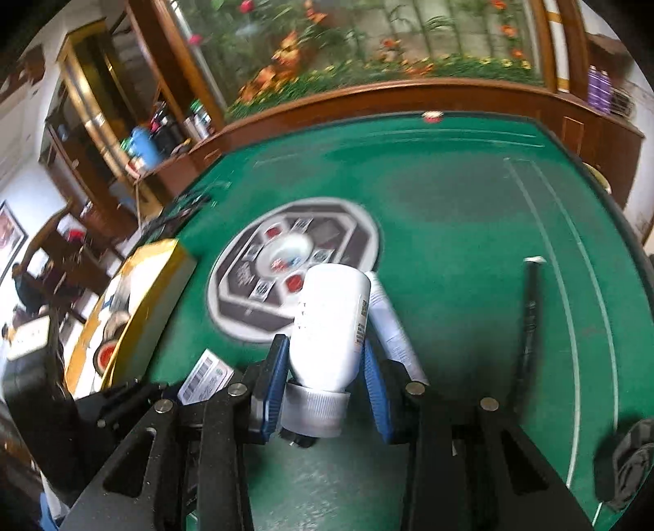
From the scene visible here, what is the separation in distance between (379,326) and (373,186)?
0.640ft

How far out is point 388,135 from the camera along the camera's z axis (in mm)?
385

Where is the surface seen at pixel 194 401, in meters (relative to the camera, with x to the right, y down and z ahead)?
(-0.092, 0.088, 0.142)

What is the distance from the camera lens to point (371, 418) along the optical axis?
0.136 metres

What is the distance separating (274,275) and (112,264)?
11.810 feet

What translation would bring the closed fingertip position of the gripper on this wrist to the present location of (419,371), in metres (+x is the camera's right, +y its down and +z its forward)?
(0.055, 0.021, 0.007)

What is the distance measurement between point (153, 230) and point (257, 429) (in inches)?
21.70

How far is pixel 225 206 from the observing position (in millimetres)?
391

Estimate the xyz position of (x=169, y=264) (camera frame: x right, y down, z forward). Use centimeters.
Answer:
(-18.3, -1.3, 25.4)

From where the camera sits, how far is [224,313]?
23.1 cm

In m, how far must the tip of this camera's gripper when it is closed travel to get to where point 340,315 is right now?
0.030

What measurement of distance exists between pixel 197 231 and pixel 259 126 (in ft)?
3.587

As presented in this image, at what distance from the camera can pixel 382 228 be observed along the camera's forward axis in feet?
0.783

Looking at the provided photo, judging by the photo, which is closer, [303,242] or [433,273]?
[433,273]

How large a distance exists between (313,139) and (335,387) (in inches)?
19.85

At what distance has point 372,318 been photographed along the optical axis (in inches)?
6.68

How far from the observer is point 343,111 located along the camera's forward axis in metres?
1.002

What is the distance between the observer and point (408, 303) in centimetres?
18.0

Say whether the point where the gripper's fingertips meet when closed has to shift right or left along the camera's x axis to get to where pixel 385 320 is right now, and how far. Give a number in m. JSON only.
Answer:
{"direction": "right", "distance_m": 0.039}

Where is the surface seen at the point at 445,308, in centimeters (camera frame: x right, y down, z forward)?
(8.7, 2.4, 16.8)

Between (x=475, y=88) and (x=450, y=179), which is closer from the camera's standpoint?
(x=450, y=179)

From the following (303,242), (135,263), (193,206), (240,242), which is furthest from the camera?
(193,206)

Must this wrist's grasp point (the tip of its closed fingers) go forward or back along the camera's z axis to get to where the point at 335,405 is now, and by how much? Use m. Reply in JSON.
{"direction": "back", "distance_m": 0.032}

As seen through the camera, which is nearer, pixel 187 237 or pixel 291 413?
pixel 291 413

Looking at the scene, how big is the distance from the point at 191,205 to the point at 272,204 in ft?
0.725

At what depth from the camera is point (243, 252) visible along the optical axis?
28.4 centimetres

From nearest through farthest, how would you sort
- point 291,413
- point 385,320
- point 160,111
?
point 291,413
point 385,320
point 160,111
